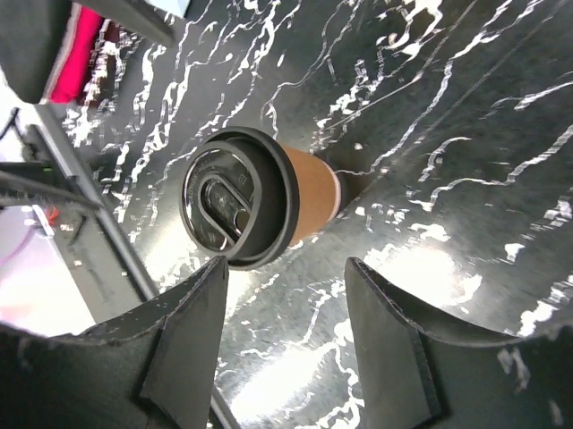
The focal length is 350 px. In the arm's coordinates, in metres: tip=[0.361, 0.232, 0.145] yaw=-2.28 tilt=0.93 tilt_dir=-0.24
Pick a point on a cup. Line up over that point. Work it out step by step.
Cup: pixel (257, 194)
Spot straight below the gripper: (380, 232)
Offset right in the picture ~ -0.035 m
Offset up in the picture ~ 0.029 m
Picture right, in the arm's axes = (cos(yaw), sin(yaw)) = (cos(-2.28), sin(-2.28)) = (-0.651, -0.759)
Picture up, in the arm's axes = (-sin(yaw), cos(yaw)) = (0.759, -0.651)
Move = offset right * picture right + offset up * picture up = -0.035 * (-0.651, -0.759) + 0.029 * (0.759, -0.651) = (0.045, 0.008) m
New position = tip + move = (0.361, 0.232) + (0.045, 0.008) = (0.406, 0.240) m
Length of the move = sqrt(0.045**2 + 0.008**2) = 0.046 m
Lined up before the move (within 0.02 m)? 0.046 >= 0.02, so no
